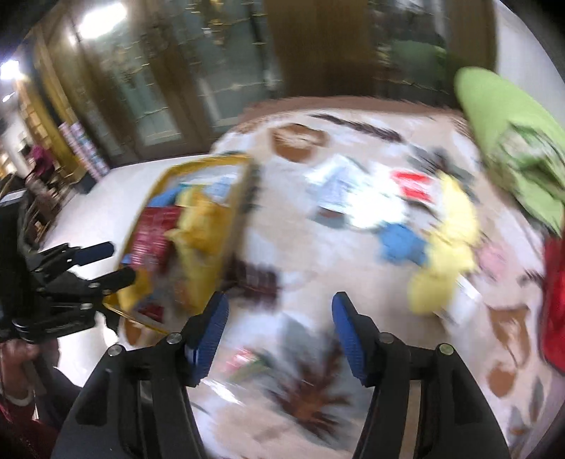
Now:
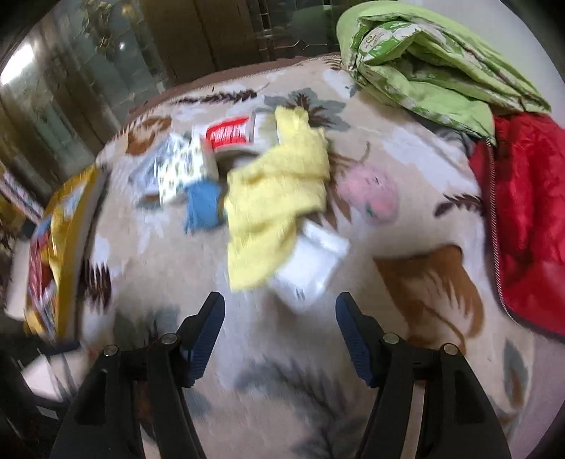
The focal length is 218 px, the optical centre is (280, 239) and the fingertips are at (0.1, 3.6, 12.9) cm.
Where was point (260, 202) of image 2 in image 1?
[450, 258]
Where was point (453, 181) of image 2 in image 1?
[532, 263]
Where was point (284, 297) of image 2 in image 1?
[444, 325]
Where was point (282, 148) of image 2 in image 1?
[461, 221]
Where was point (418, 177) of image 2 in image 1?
[514, 255]
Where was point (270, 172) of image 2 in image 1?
[458, 239]
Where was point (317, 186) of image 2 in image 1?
[472, 253]
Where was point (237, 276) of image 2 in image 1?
[418, 305]
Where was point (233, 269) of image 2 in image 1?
[416, 300]
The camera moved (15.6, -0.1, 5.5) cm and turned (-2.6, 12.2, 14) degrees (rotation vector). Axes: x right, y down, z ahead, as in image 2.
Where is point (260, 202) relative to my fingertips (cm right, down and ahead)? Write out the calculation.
In image 1: (450, 258)
Lens distortion: too large to triangulate
Depth by eye ≈ 15.6 cm
Right of the camera = (x - centre x) × depth / focal length = (260 - 280) × 15.6 / 218 = -1.4 cm
Down from the camera = (y - centre y) × depth / focal length = (202 - 239) × 15.6 / 218 = -2.6 cm
Offset = (right, down, depth) - fingertips = (-1.4, -2.6, 15.6) - (0.1, 3.6, 12.9) = (-1.5, -6.2, 2.7) cm
Would the fingertips close on that exact spot? no
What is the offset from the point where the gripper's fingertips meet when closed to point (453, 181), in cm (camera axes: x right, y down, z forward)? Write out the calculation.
In image 1: (532, 263)
Lens distortion: too large to triangulate
Depth by eye ≈ 18.1 cm
Right of the camera ≈ 19.4 cm
Down from the camera ≈ -6.4 cm
Offset = (right, down, depth) - fingertips = (19.4, -6.4, 18.1) - (0.1, 3.6, 12.9) = (19.3, -10.0, 5.2) cm
Would the fingertips close on that exact spot? no
